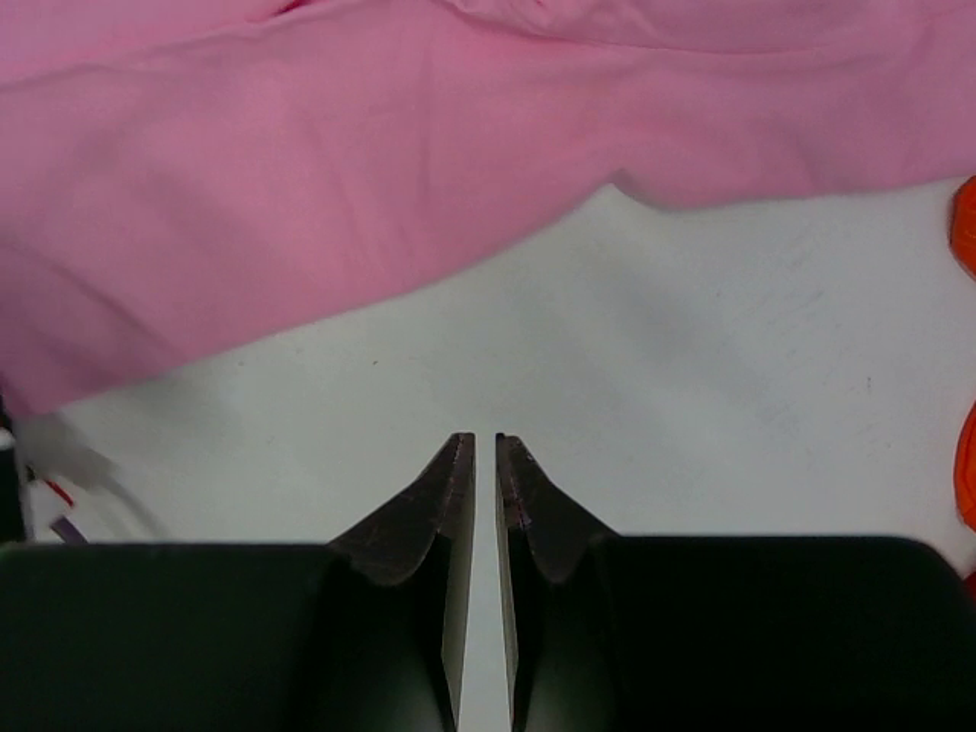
1. Fingertips to the cloth near (238,183): how far? Answer in cm.
17.7 cm
